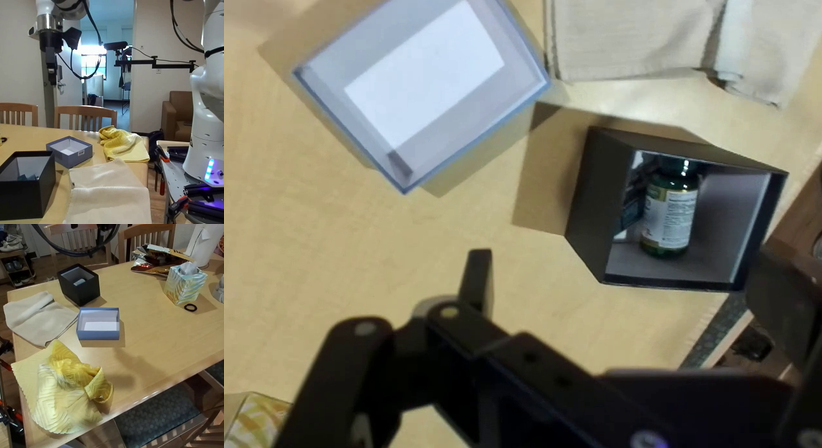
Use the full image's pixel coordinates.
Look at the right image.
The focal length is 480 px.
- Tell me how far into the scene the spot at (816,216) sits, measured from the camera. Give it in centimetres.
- 174.7 centimetres
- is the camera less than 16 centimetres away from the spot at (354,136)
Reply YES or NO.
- NO
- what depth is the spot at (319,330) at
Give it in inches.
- 19.3 inches
